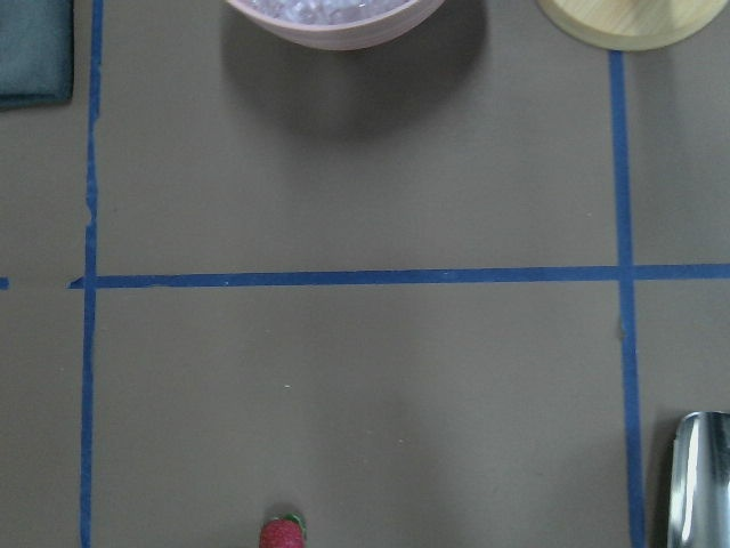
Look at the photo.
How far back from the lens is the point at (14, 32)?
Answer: Approx. 0.420 meters
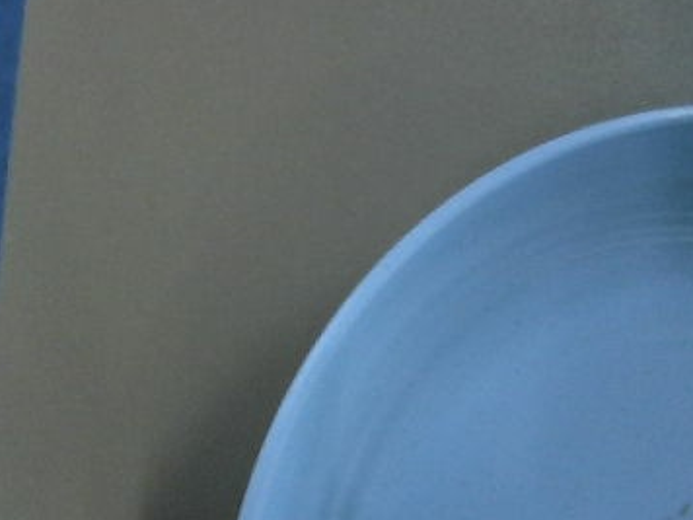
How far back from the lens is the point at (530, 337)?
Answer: Approx. 0.184 meters
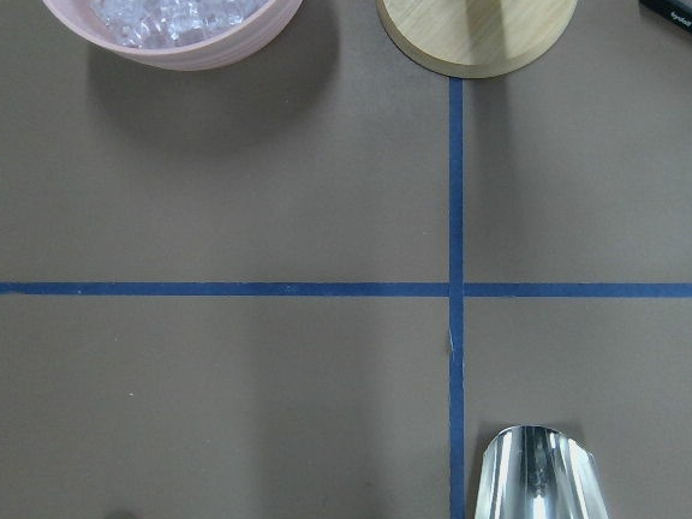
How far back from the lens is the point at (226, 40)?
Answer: Approx. 0.355 meters
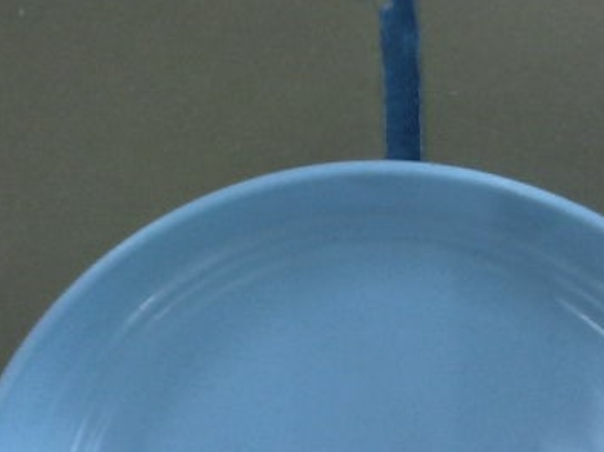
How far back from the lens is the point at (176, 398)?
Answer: Approx. 0.195 meters
